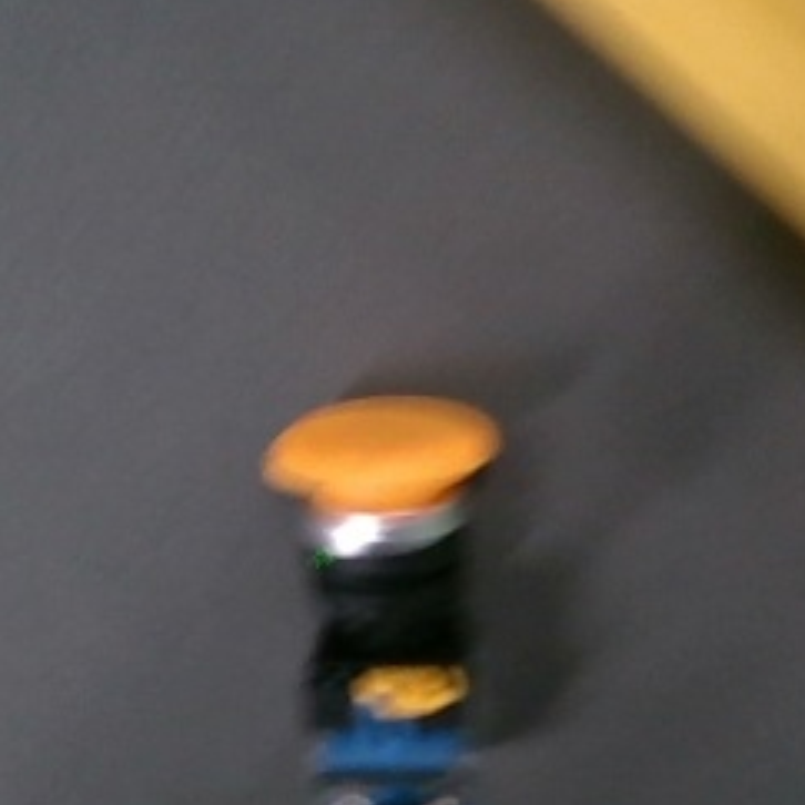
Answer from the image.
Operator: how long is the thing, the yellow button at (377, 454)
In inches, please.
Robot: 1.5 inches
